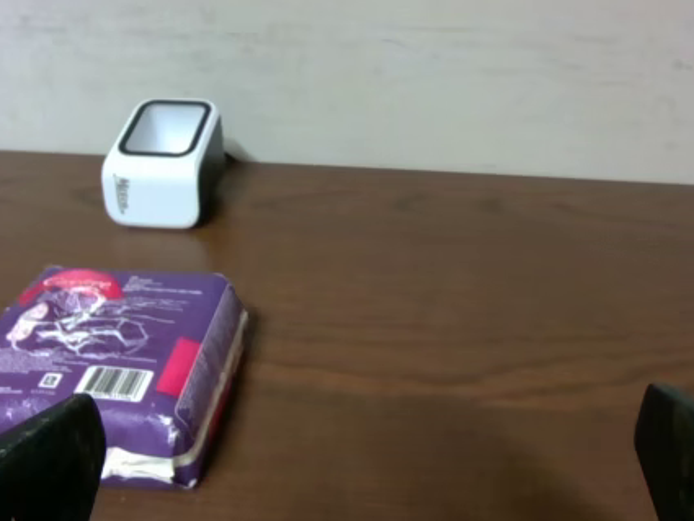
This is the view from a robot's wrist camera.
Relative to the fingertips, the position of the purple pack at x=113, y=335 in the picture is higher.
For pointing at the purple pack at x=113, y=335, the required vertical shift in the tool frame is down.
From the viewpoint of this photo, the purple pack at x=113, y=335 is 268 millimetres away.
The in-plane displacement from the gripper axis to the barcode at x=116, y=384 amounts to 113 millimetres left and 87 millimetres down.
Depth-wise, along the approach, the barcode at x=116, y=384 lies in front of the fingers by 121 millimetres.
